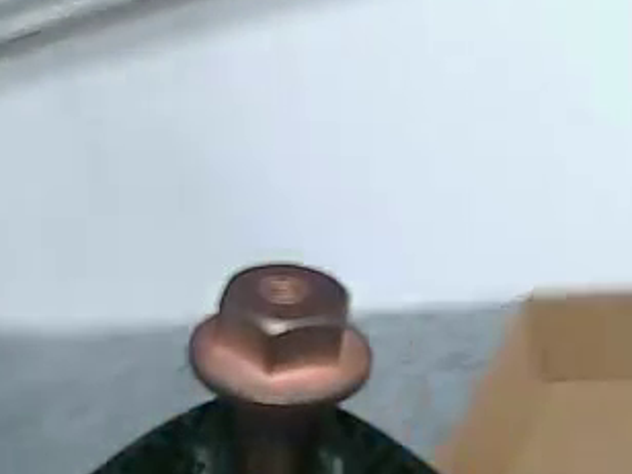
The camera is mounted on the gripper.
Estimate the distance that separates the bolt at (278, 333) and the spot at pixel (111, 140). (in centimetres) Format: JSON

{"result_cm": 54.0}

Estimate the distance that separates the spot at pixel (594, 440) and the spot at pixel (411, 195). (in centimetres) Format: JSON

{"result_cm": 19.1}

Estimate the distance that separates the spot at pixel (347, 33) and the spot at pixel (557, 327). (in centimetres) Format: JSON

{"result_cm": 19.9}

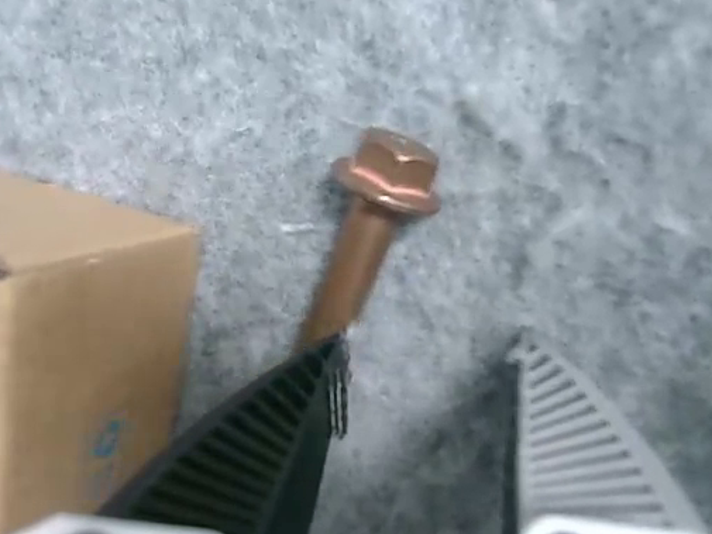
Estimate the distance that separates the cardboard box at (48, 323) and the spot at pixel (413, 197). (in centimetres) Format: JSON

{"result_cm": 6.1}

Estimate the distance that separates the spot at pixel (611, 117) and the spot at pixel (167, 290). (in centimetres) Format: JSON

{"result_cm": 8.9}

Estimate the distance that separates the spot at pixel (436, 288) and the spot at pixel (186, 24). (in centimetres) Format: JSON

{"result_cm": 7.2}

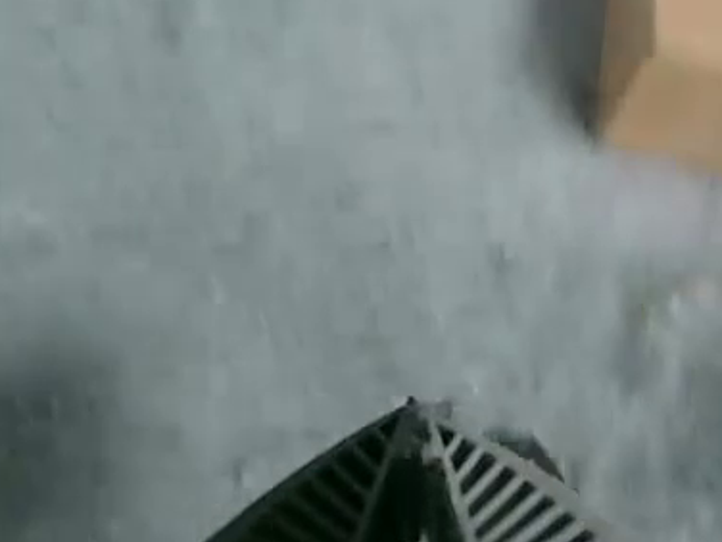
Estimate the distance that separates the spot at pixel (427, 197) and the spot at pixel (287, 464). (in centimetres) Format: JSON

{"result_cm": 10.0}

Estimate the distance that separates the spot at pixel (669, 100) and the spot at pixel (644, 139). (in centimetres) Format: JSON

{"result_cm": 2.2}

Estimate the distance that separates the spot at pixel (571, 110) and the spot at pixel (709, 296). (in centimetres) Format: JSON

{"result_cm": 8.6}

